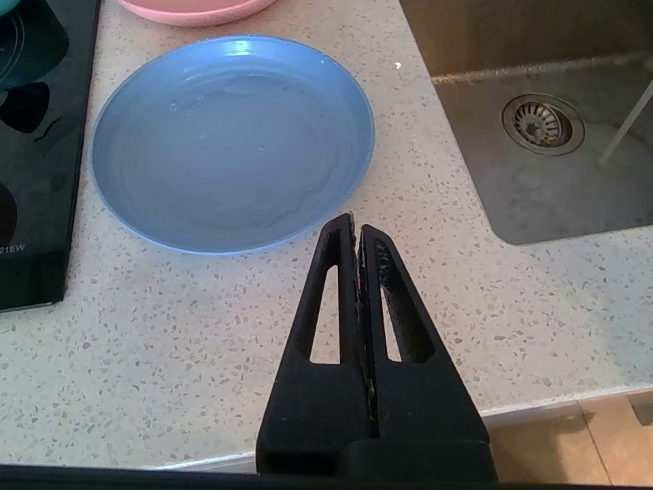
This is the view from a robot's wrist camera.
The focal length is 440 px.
Operator: Looking at this photo, would you say the spot at pixel x=555, y=412 is nearer to the camera than the spot at pixel x=201, y=199?
Robot: yes
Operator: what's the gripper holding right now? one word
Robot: nothing
Operator: Find the depth of the spot at pixel x=170, y=445. Report lengths in centimeters.
Robot: 25 cm
Operator: what is distance of the grey-blue plate at x=231, y=143 to the camera
Report lengths in centimeters.
Robot: 36 cm
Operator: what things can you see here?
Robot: blue plate, pink dish, sink, cooktop, countertop, gripper
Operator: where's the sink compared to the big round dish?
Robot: the sink is to the right of the dish.
